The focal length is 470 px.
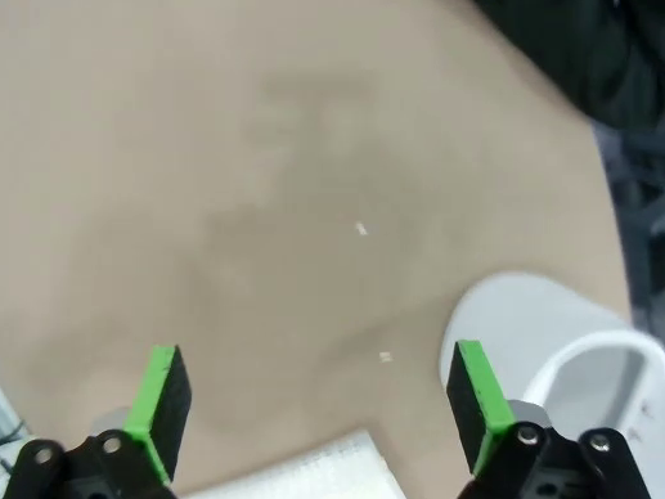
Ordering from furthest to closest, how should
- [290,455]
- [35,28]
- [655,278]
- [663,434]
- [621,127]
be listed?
[655,278] > [290,455] > [621,127] > [35,28] > [663,434]

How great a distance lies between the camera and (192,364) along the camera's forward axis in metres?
0.37

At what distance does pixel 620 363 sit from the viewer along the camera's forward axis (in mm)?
296

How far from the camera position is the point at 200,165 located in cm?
33.2

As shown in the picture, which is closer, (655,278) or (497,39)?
(497,39)

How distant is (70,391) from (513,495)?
1.336ft

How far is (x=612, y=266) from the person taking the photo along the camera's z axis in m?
0.38

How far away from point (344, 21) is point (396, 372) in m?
0.28

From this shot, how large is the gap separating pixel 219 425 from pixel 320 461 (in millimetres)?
95

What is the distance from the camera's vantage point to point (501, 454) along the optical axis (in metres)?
0.09

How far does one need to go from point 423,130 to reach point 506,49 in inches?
3.82

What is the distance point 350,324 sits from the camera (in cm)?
37.2

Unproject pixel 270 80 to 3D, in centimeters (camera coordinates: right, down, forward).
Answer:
(-4.5, -12.2, 32.2)

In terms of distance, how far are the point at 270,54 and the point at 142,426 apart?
28.3 centimetres

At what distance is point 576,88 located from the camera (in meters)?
0.32

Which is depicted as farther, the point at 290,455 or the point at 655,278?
the point at 655,278

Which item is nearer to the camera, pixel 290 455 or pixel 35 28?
pixel 35 28

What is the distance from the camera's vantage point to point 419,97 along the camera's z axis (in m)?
0.33

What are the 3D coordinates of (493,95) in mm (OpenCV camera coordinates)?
(125, -120, 338)

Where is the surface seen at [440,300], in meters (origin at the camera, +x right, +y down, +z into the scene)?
(0.088, 0.042, 0.374)

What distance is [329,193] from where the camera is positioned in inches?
13.61

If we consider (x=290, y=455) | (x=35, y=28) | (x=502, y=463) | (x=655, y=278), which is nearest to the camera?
(x=502, y=463)

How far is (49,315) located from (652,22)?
0.54 metres
